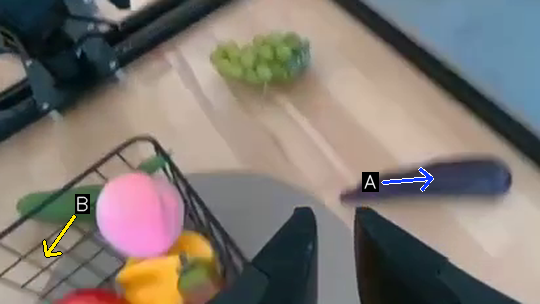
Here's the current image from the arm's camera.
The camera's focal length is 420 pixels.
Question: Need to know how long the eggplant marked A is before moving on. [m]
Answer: 0.15

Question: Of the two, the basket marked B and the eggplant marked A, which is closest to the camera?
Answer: eggplant

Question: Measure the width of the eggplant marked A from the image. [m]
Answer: 0.03

